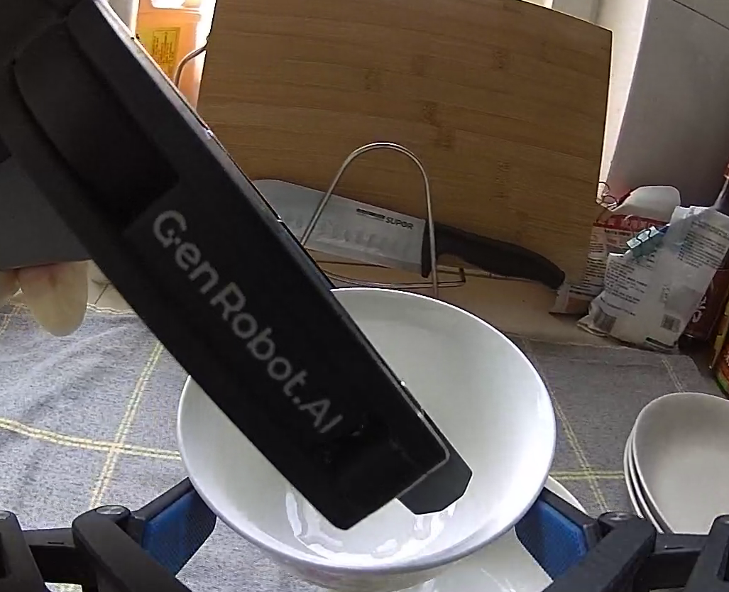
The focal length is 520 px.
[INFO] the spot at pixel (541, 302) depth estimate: 53.3 cm
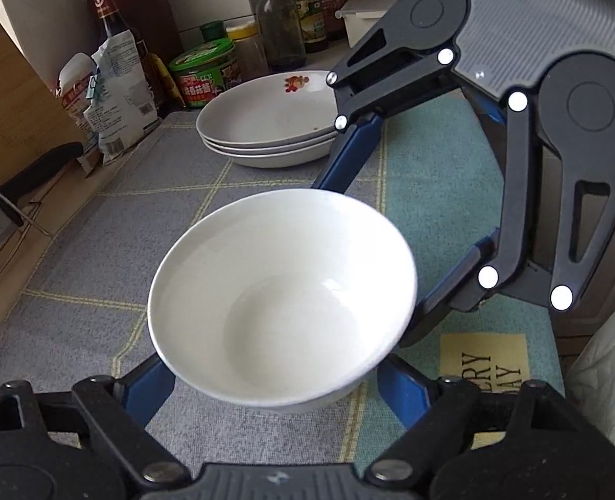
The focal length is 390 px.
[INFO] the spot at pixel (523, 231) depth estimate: 10.8 cm
